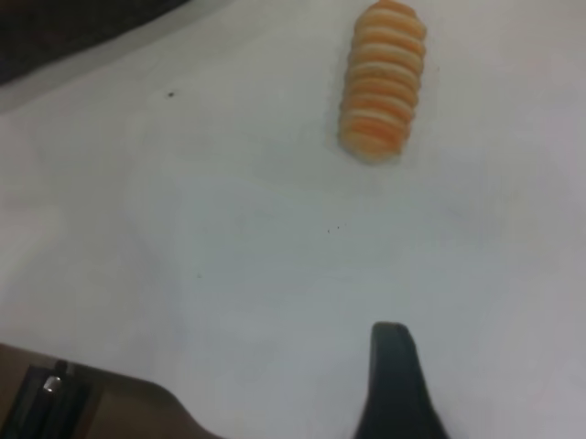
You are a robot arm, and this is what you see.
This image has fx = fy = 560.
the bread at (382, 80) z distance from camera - 45.6 centimetres
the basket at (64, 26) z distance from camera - 47.5 centimetres
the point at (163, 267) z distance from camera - 45.7 centimetres
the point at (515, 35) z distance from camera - 51.6 centimetres
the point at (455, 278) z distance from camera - 44.4 centimetres
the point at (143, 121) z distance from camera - 50.4 centimetres
